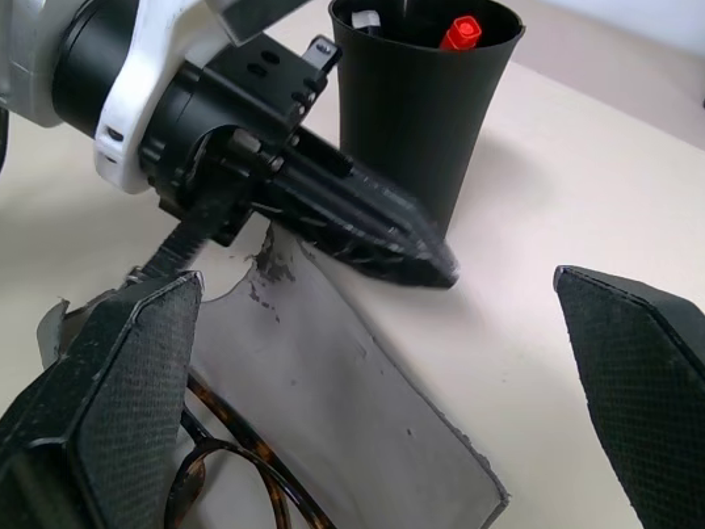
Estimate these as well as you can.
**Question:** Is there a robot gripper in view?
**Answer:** Yes, a robot gripper is in view.

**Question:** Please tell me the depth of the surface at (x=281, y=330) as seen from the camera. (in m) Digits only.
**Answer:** 0.228

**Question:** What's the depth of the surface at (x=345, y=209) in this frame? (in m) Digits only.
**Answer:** 0.163

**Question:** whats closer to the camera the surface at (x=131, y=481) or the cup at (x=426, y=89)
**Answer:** surface at (x=131, y=481)

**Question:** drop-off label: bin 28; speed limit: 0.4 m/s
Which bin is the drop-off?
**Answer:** Bin 28

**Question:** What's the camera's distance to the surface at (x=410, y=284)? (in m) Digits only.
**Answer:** 0.172

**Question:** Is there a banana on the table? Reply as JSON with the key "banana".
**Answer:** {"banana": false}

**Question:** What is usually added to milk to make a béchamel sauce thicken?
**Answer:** A butter and flour roux

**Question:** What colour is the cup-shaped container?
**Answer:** Black

